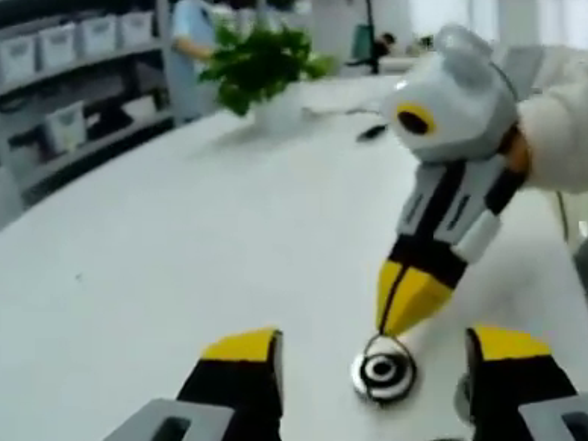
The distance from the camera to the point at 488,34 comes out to 3665 millimetres.
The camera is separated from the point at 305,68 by 753 millimetres.
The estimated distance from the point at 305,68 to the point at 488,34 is 4781 millimetres.
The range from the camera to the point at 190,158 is 796 millimetres.
